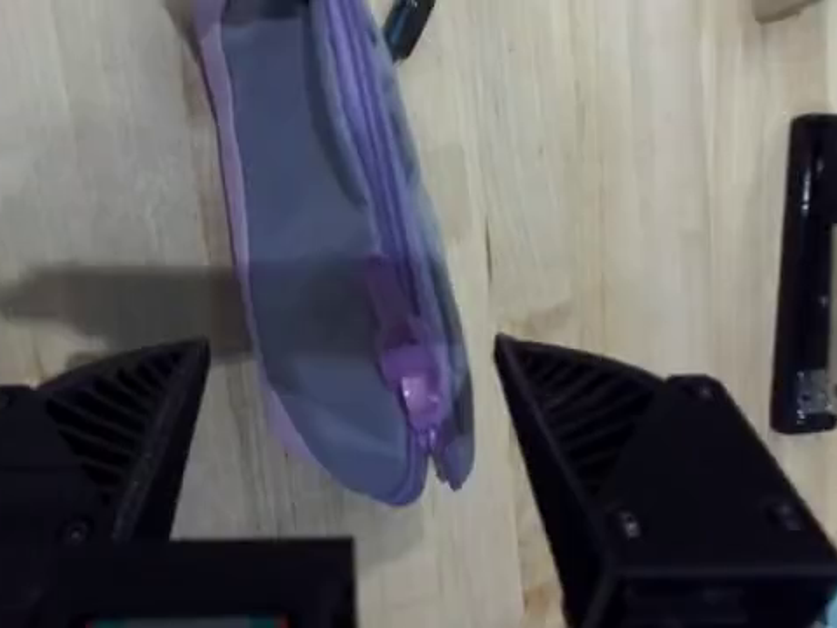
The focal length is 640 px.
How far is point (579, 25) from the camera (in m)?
0.321
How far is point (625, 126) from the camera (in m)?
0.333
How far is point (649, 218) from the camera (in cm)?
34.3
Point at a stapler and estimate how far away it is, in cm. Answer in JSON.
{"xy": [829, 269], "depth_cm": 35.7}
